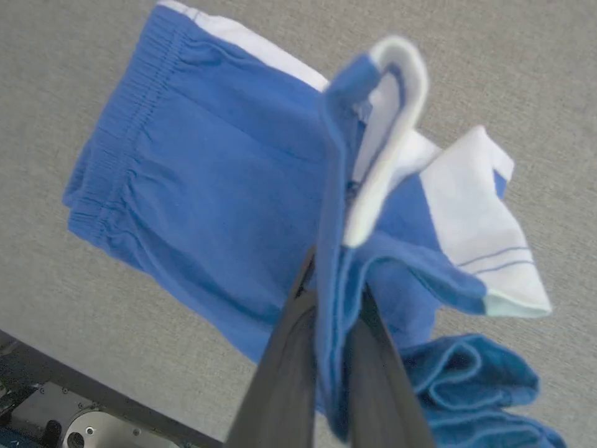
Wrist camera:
* **measured depth of the blue fabric at (217, 186) (centimetres):** 16
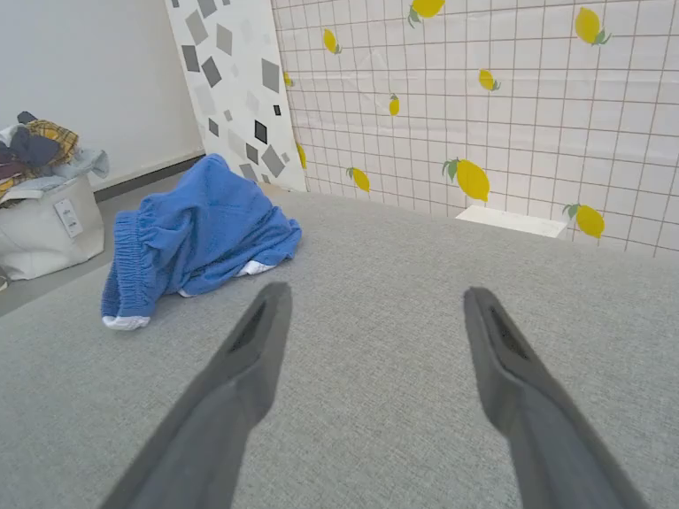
* **measured depth of the spot at (212, 103) (centimetres):** 149
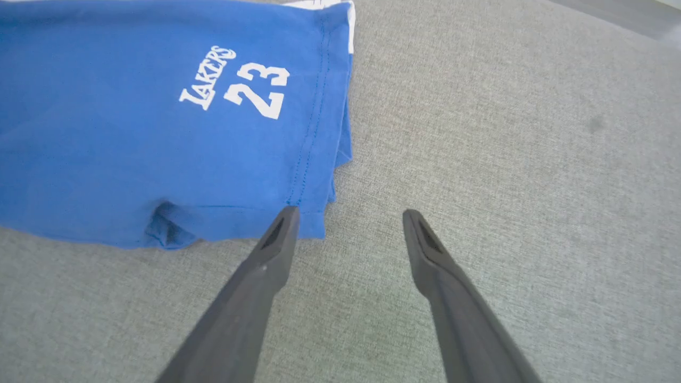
* **measured depth of the small pucker at (165, 226) (centimetres):** 13
